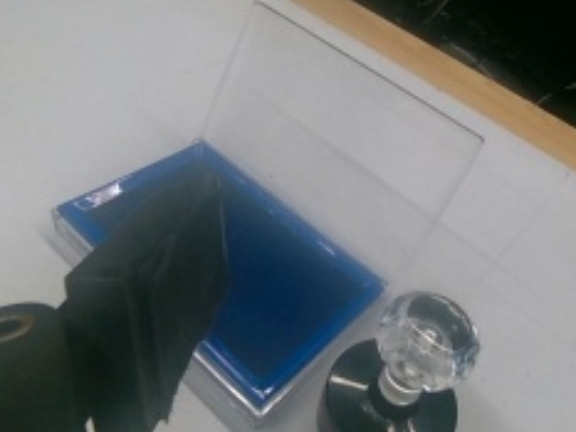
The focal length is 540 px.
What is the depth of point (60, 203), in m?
0.265
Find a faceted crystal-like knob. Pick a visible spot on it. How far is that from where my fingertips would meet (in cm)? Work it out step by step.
Where the fingertips would meet: at (407, 223), depth ≈ 11.2 cm
Faceted crystal-like knob: at (428, 334), depth ≈ 17.5 cm
Ahead = object depth - fingertip depth = 17.5 - 11.2 = 6.3 cm
Right of the fingertips ≈ 1.2 cm
Down from the fingertips ≈ 4.0 cm
Distance = √(ahead² + right² + down²) = √(6.3² + 1.2² + 4.0²) = 7.6 cm
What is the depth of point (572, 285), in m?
0.310
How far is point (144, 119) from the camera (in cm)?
32.6
